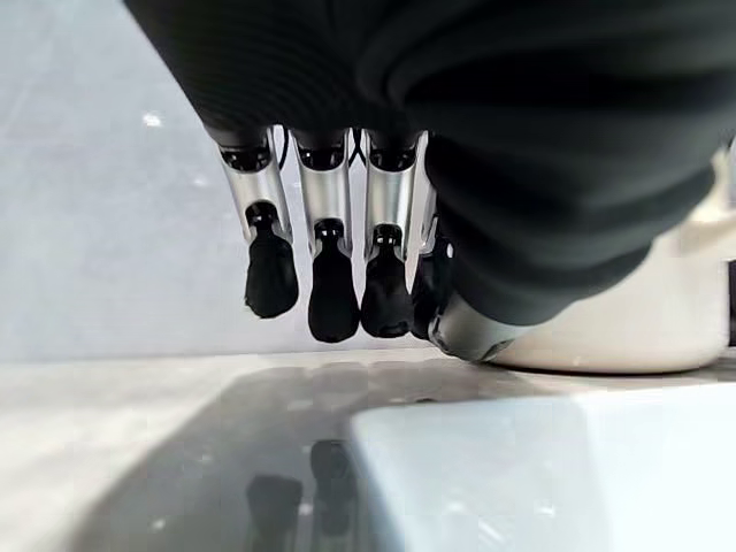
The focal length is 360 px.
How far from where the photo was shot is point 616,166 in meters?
0.05

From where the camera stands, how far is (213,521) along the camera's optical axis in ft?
0.23

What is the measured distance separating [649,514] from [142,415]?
0.423 feet

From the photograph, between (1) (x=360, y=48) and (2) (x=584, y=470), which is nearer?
(1) (x=360, y=48)

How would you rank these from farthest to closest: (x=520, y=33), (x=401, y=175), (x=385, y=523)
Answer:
(x=401, y=175), (x=385, y=523), (x=520, y=33)

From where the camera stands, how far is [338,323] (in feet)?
0.40

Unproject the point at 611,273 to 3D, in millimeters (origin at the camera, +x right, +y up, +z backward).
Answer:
(45, 5, -68)

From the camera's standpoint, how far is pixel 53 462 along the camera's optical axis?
8.4cm

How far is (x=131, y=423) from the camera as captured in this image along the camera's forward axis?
10.2 cm

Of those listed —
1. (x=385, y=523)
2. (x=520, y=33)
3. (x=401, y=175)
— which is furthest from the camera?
(x=401, y=175)

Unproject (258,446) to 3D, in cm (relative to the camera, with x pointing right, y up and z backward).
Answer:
(-3.1, -3.9, -9.4)

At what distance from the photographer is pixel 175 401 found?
11.7cm

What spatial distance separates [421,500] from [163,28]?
0.10 metres

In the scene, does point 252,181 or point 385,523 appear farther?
point 252,181

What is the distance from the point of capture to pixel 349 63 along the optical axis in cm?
6.1

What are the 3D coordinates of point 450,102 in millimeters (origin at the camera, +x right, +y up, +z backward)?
(12, 30, -56)

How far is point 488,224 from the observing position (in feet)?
0.22

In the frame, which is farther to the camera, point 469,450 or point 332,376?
point 332,376

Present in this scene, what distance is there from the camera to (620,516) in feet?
0.24

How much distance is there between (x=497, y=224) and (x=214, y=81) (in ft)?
0.20

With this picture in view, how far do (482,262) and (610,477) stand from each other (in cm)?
5.3

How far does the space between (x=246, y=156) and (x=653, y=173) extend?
10.4 centimetres
